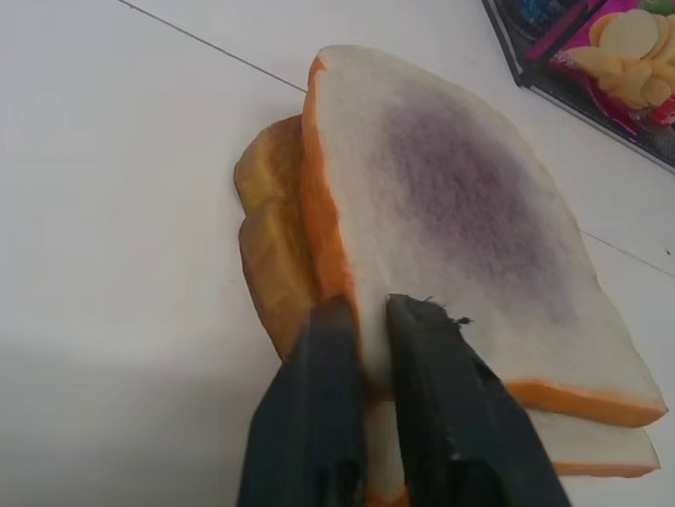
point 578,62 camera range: 39.0 centimetres
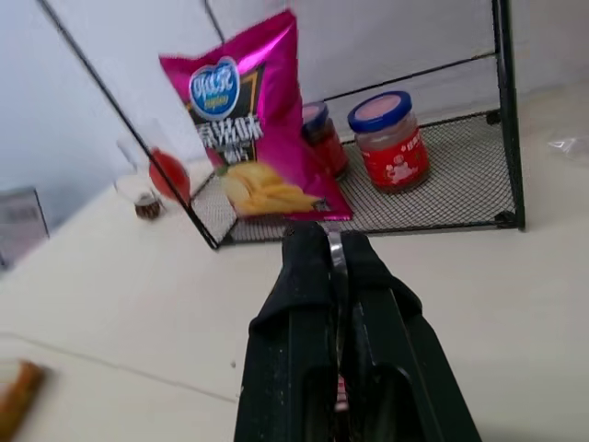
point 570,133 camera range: 32.0 centimetres
